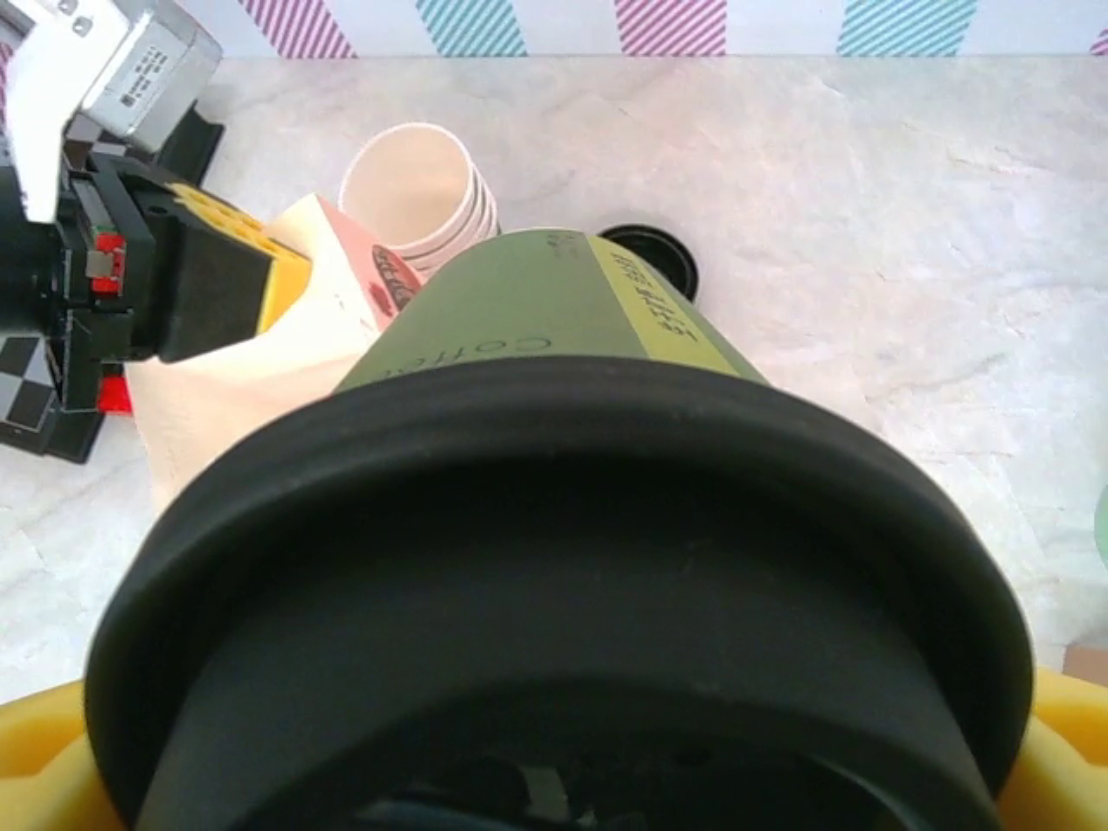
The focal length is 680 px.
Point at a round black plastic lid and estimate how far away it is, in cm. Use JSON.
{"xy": [554, 537], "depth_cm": 5.5}
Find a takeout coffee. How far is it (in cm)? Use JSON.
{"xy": [554, 321], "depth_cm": 8.2}
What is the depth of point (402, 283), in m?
0.33
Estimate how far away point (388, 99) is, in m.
0.64
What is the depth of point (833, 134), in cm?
53.2
